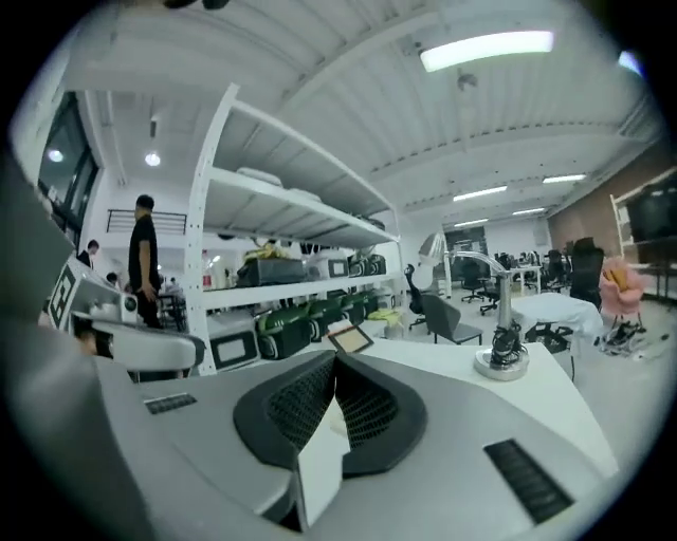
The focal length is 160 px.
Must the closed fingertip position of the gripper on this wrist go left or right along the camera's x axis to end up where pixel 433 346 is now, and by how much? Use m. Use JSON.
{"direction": "right", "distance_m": 0.344}

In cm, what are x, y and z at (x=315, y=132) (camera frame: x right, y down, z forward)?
(-30.2, -177.5, 167.4)

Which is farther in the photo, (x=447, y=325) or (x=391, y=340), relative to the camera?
(x=447, y=325)

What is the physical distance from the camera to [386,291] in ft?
5.414

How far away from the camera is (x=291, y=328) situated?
0.792 metres

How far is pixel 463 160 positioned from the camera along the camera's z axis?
2.092 metres

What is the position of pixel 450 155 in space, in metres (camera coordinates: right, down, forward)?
(1.710, -1.763, 1.854)

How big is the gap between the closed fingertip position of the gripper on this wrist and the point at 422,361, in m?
0.459

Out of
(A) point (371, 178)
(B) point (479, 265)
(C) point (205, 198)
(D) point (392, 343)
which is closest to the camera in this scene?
(C) point (205, 198)

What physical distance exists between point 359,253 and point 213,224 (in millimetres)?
1156

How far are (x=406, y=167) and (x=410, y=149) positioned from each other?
30.1cm

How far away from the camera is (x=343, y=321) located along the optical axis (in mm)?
648

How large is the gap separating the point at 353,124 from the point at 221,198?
77.41 inches

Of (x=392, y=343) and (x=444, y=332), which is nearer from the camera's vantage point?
(x=392, y=343)

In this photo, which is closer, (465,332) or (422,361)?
(422,361)

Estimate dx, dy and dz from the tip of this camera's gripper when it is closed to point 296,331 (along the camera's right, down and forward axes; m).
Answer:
(-0.224, 0.282, 0.716)

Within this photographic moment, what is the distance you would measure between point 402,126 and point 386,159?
2.277 feet

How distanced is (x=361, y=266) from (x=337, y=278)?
0.967ft

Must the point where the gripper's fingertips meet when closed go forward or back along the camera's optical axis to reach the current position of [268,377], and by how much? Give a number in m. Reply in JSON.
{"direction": "back", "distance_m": 0.039}

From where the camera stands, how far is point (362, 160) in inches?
90.67

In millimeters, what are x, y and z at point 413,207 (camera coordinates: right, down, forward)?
(2026, -1712, 3990)

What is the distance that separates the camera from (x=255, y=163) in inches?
34.78

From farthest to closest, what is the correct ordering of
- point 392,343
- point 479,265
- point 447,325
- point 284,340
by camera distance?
1. point 479,265
2. point 447,325
3. point 284,340
4. point 392,343

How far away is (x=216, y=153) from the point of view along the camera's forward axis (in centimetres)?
69.9

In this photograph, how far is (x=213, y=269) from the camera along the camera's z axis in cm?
71.3

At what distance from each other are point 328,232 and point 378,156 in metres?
1.946

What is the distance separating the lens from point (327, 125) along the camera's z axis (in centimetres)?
157.7
